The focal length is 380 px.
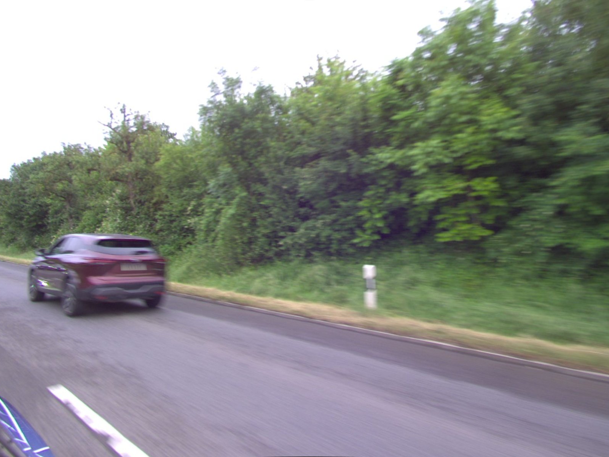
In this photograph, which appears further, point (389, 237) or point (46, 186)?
point (46, 186)

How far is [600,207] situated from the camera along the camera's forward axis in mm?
7939

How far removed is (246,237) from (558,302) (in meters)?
9.90

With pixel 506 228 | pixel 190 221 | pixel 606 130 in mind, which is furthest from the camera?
pixel 190 221

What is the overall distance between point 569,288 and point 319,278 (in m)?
6.19

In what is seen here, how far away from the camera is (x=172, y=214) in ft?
66.6

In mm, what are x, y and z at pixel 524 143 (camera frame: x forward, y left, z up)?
(9431, -5521, 2063)

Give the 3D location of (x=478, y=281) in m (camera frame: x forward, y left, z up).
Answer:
(9.69, -4.47, -1.32)

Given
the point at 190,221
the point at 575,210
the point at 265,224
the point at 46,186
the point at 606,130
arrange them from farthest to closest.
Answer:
the point at 46,186 > the point at 190,221 > the point at 265,224 > the point at 575,210 > the point at 606,130

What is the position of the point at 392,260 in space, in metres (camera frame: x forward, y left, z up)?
(11.61, -2.71, -0.96)

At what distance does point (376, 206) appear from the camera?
11.7 metres

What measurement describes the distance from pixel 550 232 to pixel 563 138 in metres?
2.28

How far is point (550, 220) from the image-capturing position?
8.56m

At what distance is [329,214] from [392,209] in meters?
2.07

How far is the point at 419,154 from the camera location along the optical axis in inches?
418

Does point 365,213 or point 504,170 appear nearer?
point 504,170

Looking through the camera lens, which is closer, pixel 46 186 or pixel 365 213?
pixel 365 213

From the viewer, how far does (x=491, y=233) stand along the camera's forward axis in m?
10.3

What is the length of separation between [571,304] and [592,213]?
2070 mm

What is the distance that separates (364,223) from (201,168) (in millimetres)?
7478

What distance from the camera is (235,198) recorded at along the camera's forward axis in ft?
46.9

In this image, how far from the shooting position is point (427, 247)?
449 inches

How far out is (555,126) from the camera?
836 cm
